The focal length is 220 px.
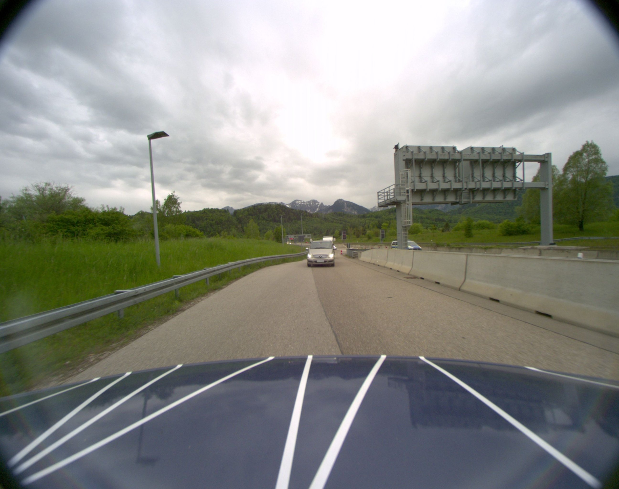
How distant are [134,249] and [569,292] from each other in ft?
50.6

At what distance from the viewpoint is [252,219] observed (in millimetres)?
74878

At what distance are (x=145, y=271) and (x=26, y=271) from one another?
2.89m

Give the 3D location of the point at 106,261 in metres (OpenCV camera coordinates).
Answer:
(-7.54, 0.52, 8.01)

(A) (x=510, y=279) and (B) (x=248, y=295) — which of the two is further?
(B) (x=248, y=295)

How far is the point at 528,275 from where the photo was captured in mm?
4835

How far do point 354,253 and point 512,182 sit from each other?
1601 cm

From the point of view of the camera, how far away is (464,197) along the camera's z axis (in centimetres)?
2021

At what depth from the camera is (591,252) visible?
17010mm

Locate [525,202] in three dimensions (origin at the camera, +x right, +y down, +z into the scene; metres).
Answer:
(47.23, -9.86, 47.90)

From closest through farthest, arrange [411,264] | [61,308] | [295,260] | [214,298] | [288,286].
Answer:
[61,308] < [214,298] < [288,286] < [411,264] < [295,260]

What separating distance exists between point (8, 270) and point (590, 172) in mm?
60474

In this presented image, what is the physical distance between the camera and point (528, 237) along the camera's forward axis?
41.0 m

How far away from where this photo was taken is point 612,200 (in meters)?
34.4

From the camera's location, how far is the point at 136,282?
708cm

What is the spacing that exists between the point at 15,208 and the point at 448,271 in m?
22.8

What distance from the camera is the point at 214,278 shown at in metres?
8.36

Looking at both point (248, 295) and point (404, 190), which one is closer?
point (248, 295)

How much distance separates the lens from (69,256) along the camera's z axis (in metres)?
7.51

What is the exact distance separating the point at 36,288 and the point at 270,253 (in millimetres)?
18853

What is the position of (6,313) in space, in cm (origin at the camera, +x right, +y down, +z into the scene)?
(-605, 131, 432)

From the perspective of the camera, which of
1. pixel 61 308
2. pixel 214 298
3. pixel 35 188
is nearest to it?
pixel 61 308
